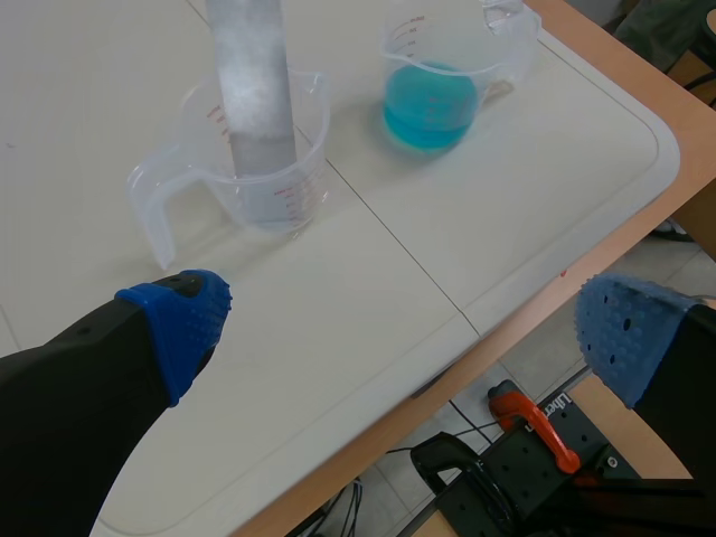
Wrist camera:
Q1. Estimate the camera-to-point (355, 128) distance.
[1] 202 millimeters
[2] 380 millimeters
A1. [2] 380 millimeters

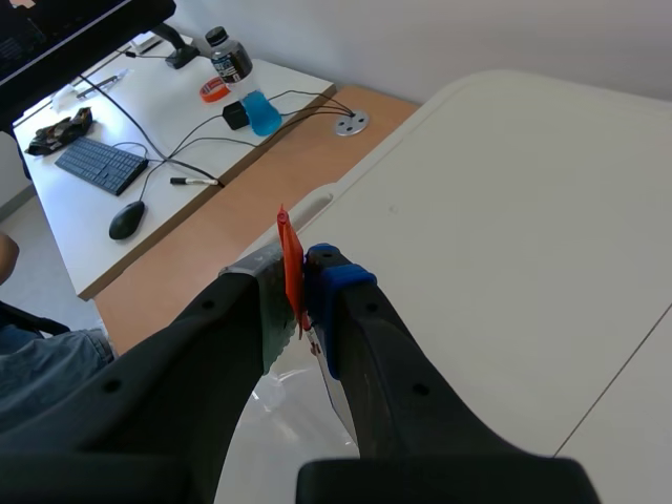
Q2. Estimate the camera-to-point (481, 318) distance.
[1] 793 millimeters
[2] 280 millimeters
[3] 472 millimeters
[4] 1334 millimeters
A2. [2] 280 millimeters

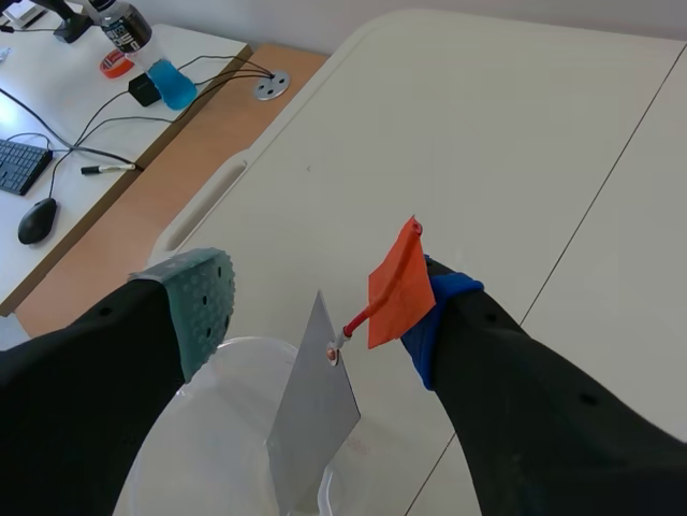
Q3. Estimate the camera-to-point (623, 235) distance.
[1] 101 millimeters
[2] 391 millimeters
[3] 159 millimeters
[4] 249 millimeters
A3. [4] 249 millimeters

